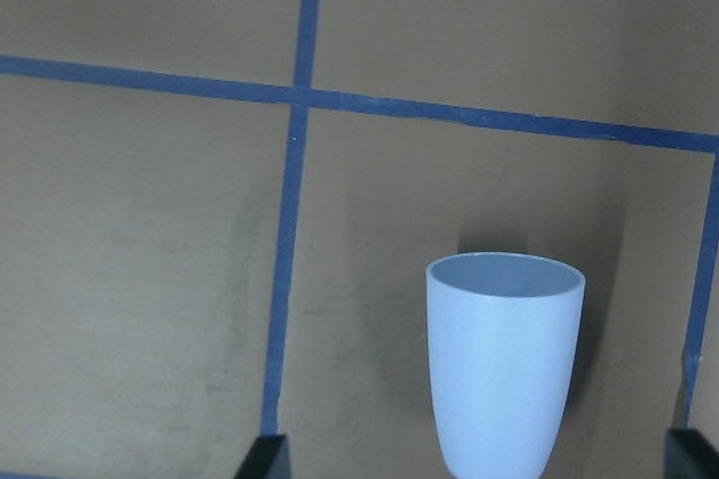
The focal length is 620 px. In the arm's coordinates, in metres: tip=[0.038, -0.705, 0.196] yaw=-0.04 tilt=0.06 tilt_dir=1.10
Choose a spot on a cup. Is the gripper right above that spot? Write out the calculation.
Cup: at (502, 309)
Where the gripper would land: (449, 334)
Error right in the image ≈ 0.022 m
Error up in the image ≈ 0.014 m
Image right, in the arm's axes = (cos(yaw), sin(yaw)) = (cos(-0.04), sin(-0.04)) = (0.999, -0.040)
Image up, in the arm's axes = (-sin(yaw), cos(yaw)) = (0.040, 0.999)
Move = error right × image right + error up × image up = 0.022 × (0.999, -0.040) + 0.014 × (0.040, 0.999) = (0.023, 0.013) m
Target = tip + move = (0.038, -0.705) + (0.023, 0.013) = (0.061, -0.692) m
Distance to move = √(0.023² + 0.013²) = 0.026 m
Lined up (within 0.02 m)? 0.026 ≥ 0.02, so no
